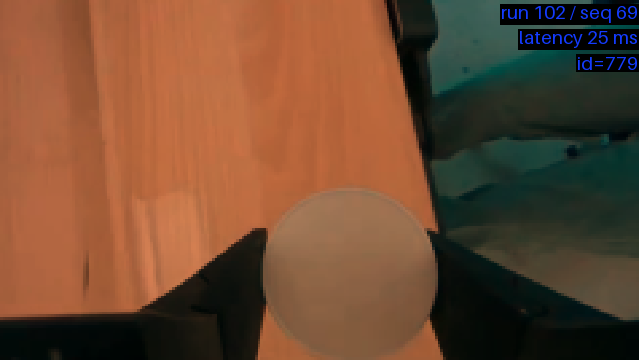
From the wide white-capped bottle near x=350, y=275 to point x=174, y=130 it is 177 millimeters.
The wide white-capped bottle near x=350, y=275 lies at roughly 90 millimeters from the camera.
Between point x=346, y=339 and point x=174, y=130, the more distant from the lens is point x=174, y=130.
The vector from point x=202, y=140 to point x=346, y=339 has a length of 170 millimeters.
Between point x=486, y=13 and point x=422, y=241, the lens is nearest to point x=422, y=241.
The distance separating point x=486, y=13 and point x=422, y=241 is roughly 1354 millimeters.
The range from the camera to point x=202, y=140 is 225 millimeters.
